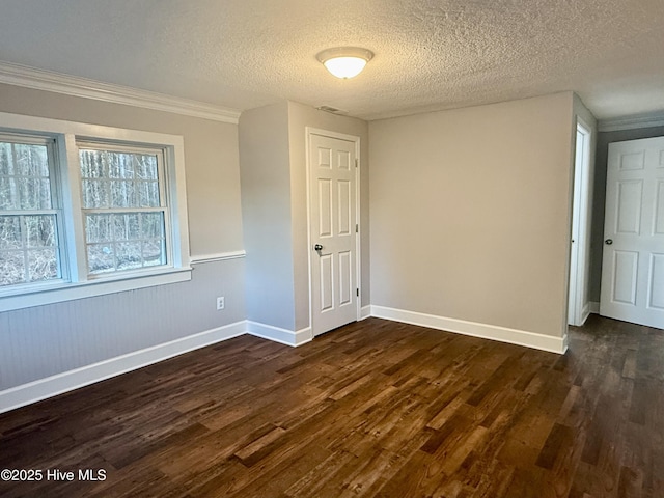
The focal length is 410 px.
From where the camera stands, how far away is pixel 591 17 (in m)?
2.02

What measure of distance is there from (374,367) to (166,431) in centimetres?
165

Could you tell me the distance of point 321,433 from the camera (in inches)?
98.0

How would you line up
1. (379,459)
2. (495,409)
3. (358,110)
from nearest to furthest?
(379,459), (495,409), (358,110)

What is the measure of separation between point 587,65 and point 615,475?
2486mm

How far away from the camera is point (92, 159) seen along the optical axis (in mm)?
3291

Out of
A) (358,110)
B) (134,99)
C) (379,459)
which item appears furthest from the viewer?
(358,110)

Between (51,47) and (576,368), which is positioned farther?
(576,368)

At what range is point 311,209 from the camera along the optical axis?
4.04 meters

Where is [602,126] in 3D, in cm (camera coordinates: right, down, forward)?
(309, -141, 471)

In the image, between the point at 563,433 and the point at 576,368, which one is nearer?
the point at 563,433

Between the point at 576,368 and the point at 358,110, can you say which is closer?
the point at 576,368

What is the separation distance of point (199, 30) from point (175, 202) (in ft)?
6.11

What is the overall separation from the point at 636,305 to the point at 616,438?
2720 millimetres

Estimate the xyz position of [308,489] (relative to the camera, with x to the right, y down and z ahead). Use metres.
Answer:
(-0.11, 1.17, 2.01)

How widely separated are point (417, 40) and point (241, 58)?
42.6 inches

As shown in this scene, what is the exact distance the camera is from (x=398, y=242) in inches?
183

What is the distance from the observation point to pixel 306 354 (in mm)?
3764

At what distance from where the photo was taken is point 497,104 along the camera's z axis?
3797 mm

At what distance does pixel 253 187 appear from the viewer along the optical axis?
4.10m

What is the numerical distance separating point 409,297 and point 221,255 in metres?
2.09

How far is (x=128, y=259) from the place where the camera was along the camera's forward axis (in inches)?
140

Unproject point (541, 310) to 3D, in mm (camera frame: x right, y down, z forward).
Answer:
(1896, 560, 3736)
